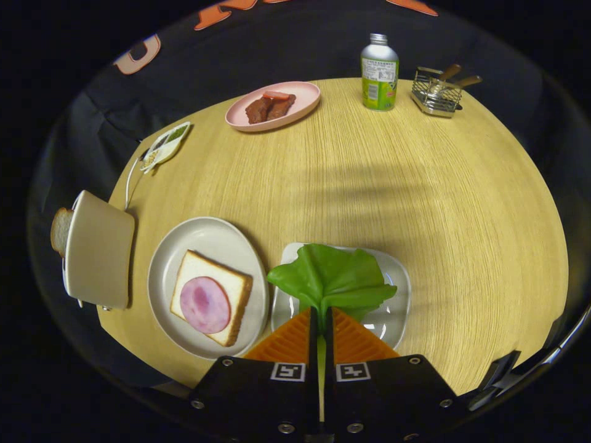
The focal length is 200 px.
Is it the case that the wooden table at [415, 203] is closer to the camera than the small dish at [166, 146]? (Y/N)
Y

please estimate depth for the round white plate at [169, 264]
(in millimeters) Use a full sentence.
Seen from the camera, the round white plate at [169, 264] lies at a depth of 257 mm.

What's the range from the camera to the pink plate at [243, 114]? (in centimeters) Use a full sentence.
The pink plate at [243, 114] appears at a camera distance of 38.1 cm.

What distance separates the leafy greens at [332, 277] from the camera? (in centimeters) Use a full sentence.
The leafy greens at [332, 277] sits 14.6 cm from the camera.

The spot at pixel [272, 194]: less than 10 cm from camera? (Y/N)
N

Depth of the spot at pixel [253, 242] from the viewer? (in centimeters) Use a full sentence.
From where the picture was taken, the spot at pixel [253, 242] is about 24.8 cm away.

